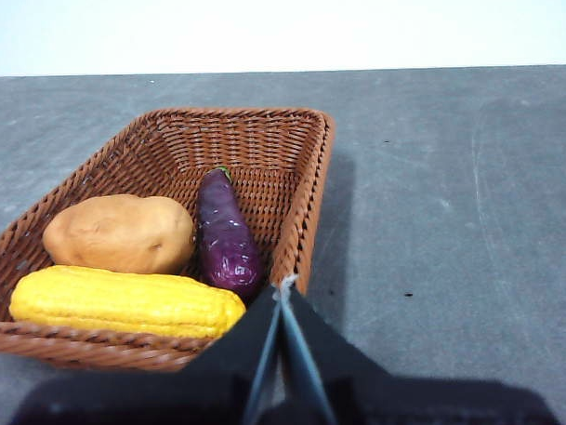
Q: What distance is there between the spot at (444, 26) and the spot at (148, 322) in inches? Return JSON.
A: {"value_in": 25.3}
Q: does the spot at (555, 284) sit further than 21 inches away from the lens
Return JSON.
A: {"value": false}
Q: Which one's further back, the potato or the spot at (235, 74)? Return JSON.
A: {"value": "spot at (235, 74)"}
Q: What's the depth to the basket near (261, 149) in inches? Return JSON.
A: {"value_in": 16.2}
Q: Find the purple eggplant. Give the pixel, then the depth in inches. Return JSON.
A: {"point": [228, 238], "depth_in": 10.2}
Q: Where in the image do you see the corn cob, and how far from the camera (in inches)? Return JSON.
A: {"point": [125, 302], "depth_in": 8.9}
